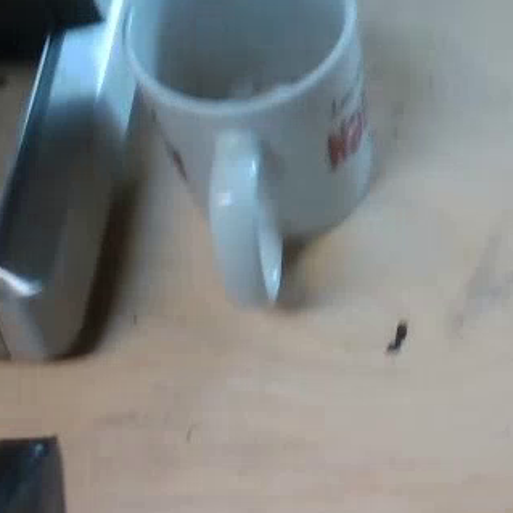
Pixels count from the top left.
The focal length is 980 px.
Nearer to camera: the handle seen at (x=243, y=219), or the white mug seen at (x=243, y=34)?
the handle
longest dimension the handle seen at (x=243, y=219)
roughly 0.063 metres
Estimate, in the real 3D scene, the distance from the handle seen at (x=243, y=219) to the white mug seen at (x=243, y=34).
roughly 0.098 metres
